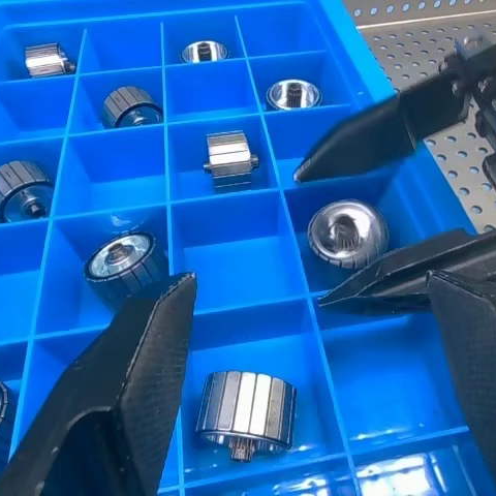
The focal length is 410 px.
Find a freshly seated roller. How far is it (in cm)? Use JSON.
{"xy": [346, 233], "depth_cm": 18.6}
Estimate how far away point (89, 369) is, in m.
0.065
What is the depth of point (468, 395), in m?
0.084
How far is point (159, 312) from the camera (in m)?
0.079
